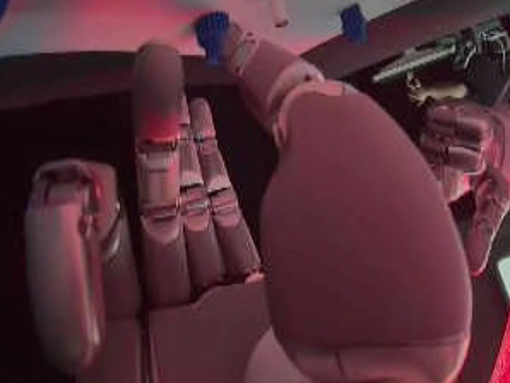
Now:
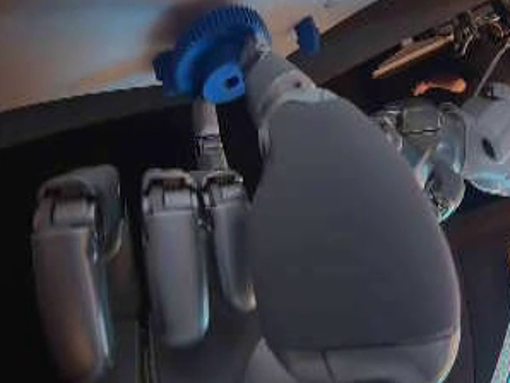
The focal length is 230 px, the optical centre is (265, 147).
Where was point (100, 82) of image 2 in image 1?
[126, 42]
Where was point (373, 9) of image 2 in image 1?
[409, 9]
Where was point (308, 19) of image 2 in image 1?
[356, 6]
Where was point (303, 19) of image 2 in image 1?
[350, 6]
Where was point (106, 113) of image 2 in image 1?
[121, 86]
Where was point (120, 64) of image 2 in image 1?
[157, 20]
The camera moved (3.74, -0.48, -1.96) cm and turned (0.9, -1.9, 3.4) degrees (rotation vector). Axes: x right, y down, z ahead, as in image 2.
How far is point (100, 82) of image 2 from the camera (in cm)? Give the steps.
Match in image 1: (126, 42)
Lens distortion: too large to triangulate
Estimated depth ≈ 13.1 cm
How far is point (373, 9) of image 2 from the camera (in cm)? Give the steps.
Match in image 1: (409, 9)
Lens distortion: too large to triangulate
Estimated depth ≈ 22.4 cm
